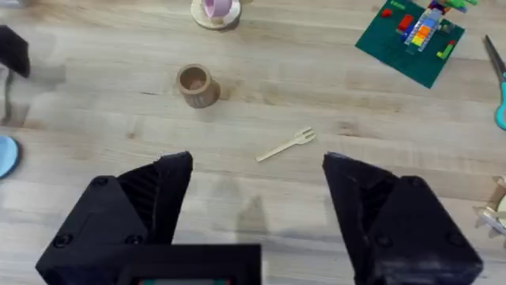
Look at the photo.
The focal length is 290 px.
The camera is 48.0 cm above the tabletop.
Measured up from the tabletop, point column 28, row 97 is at 0.0 cm.
